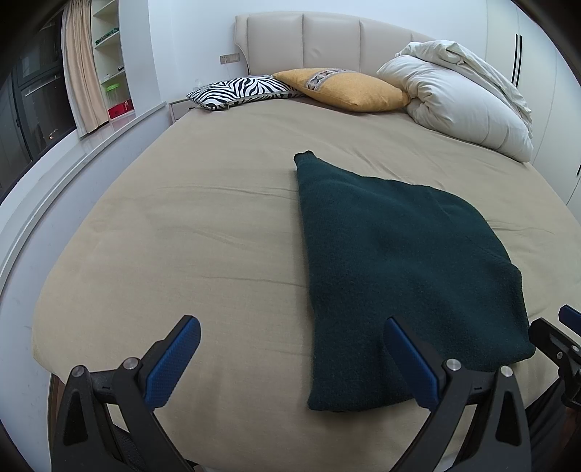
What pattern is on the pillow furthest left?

Black and white zebra stripes

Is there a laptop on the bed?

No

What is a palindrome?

A palindrome is a word or phrase that reads the same forwards and backwards.

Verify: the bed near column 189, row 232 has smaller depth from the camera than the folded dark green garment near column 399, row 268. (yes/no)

no

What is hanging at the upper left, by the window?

A beige curtain

